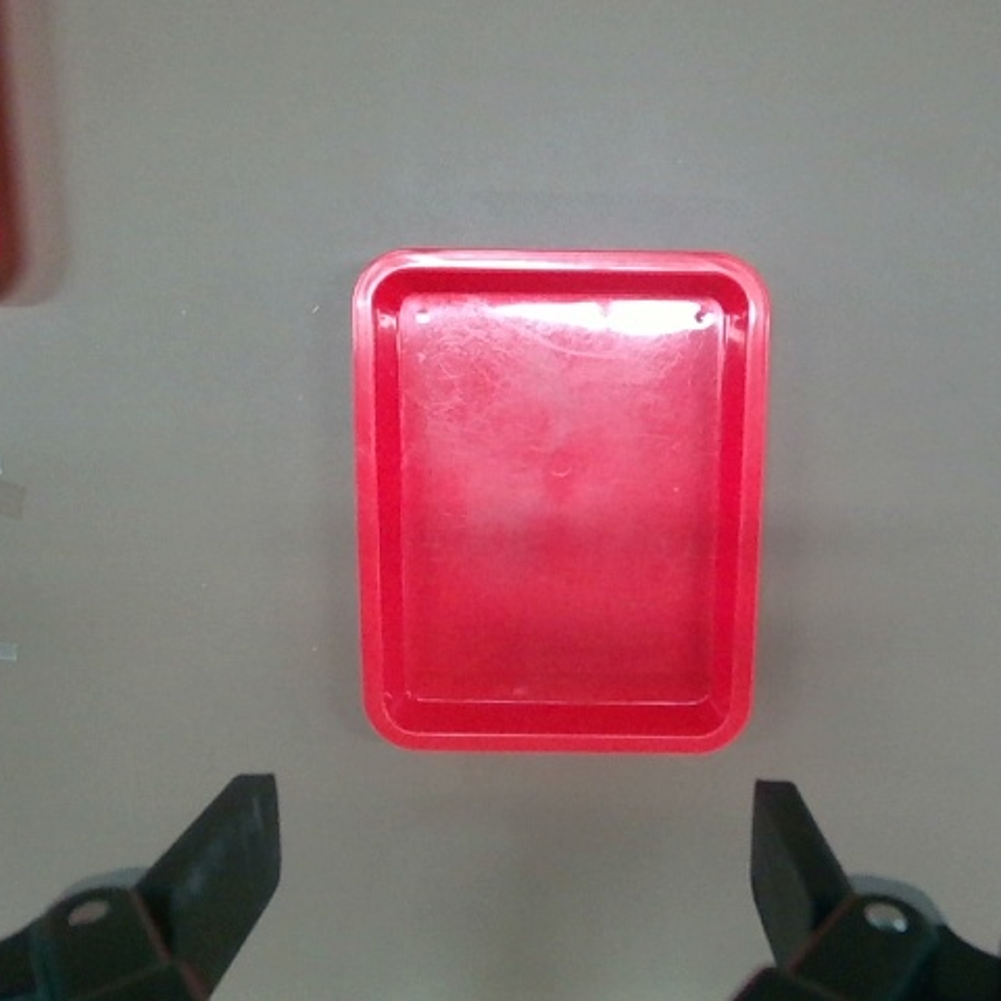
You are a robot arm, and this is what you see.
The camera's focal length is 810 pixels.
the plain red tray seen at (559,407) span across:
10.3 inches
